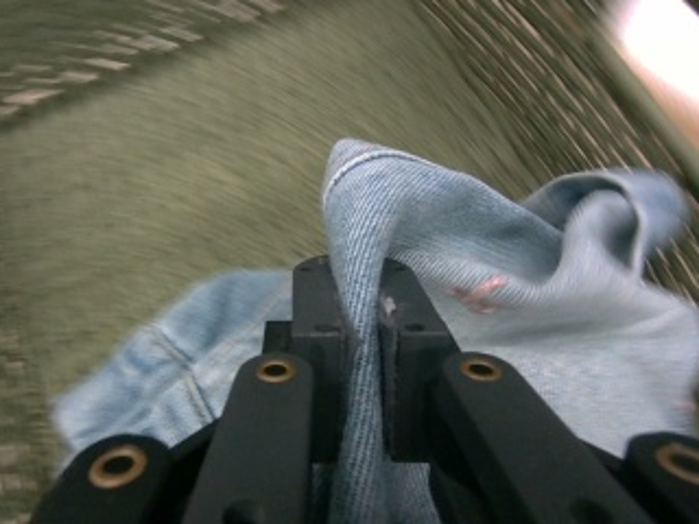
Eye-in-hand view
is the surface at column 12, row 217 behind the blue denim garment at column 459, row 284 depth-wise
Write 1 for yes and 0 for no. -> 1
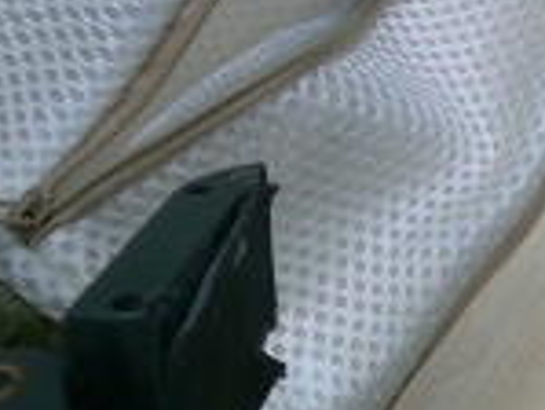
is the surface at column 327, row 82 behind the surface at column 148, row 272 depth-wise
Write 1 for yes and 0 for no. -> 1
